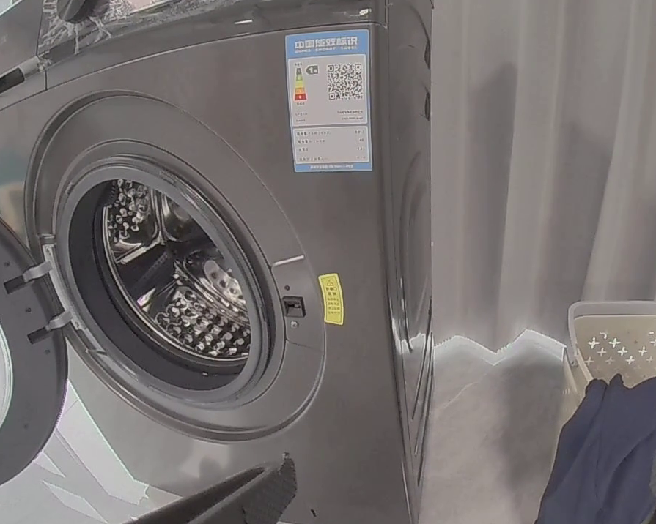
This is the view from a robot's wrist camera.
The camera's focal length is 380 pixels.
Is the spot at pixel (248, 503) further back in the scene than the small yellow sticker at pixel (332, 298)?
no
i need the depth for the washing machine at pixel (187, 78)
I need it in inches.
12.8 in
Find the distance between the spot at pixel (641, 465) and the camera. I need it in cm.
26.9 cm
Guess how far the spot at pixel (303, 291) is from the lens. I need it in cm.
38.4 cm
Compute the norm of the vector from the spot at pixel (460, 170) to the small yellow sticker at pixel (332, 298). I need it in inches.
24.0 in
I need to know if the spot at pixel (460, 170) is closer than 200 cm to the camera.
yes
